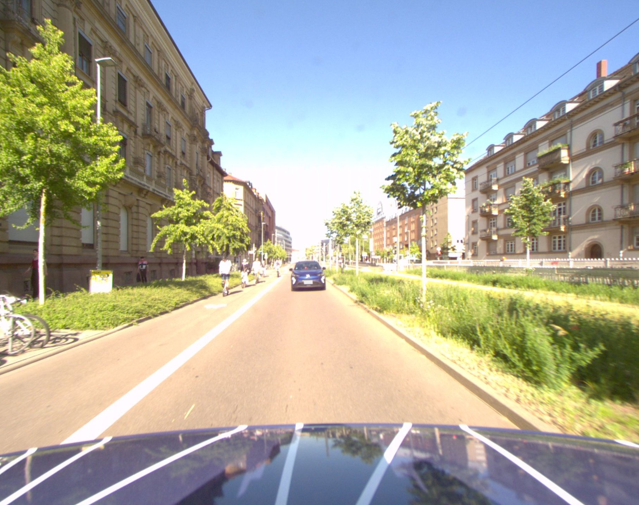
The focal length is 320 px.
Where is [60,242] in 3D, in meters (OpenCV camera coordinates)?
(-11.62, -0.43, 13.57)

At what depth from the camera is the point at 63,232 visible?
1366 cm

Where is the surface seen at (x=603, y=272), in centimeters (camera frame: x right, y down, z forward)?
(1281, 95, 1540)

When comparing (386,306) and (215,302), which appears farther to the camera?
(215,302)

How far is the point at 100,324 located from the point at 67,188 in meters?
3.64

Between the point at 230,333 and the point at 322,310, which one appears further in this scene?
the point at 322,310

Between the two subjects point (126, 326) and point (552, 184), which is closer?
point (126, 326)

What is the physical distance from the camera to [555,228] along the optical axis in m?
32.1

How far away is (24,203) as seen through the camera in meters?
7.80

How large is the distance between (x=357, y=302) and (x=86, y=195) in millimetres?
8907

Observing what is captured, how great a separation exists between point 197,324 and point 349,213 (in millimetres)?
11388

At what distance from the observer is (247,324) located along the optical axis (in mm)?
8481

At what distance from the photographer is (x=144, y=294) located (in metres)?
10.7

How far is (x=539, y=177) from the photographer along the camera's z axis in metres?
35.5

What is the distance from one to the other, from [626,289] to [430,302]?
12363 mm

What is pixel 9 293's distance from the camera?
11039 mm

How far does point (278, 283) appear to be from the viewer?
2321 cm

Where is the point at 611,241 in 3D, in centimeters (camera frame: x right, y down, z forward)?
(2326, -77, 2729)

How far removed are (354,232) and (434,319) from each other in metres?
11.9

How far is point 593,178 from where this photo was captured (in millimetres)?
29450

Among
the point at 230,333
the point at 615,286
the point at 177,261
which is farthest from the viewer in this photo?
the point at 177,261

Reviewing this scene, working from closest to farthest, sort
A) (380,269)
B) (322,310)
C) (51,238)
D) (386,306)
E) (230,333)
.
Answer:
(230,333)
(386,306)
(322,310)
(51,238)
(380,269)

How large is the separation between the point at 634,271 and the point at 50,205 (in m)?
24.1
